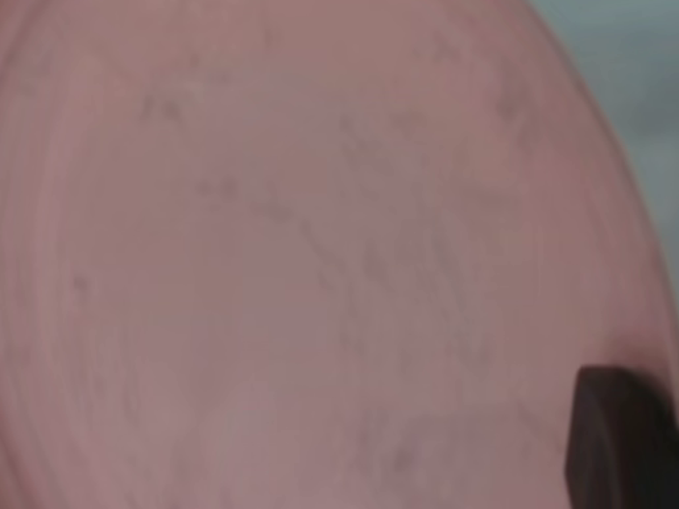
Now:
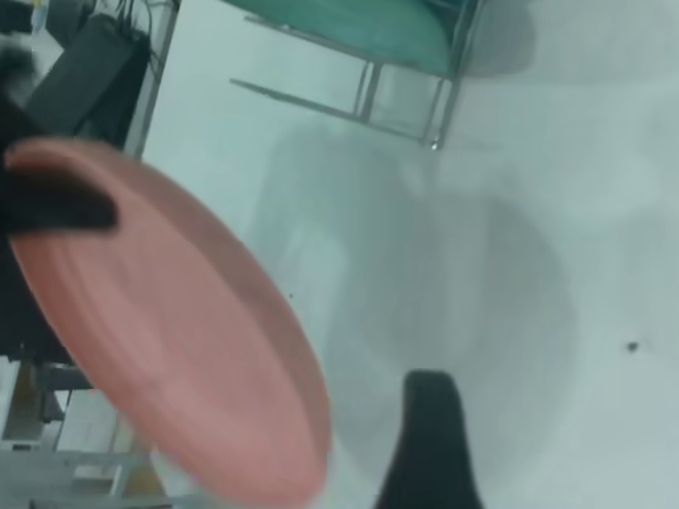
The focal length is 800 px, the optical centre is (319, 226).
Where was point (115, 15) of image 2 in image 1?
out of view
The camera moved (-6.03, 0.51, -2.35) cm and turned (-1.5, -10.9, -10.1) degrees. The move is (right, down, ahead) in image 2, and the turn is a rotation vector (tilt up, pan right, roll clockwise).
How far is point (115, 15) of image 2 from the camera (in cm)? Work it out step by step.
In image 1: out of view, so can't triangulate
Estimated depth ≈ 148.6 cm
